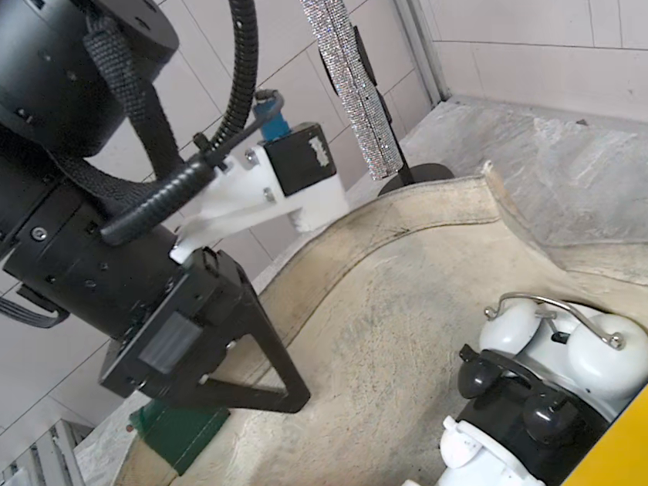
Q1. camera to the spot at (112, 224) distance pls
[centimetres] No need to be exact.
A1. Maybe 23 centimetres.

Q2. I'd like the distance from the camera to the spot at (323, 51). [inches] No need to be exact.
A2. Maybe 22 inches.

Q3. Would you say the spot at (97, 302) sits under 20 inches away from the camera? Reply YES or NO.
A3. YES

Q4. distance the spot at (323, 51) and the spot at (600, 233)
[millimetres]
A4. Around 329 millimetres.

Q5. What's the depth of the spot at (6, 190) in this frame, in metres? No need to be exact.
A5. Roughly 0.23 metres.

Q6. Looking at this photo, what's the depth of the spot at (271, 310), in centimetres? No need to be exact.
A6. It's roughly 31 centimetres from the lens.

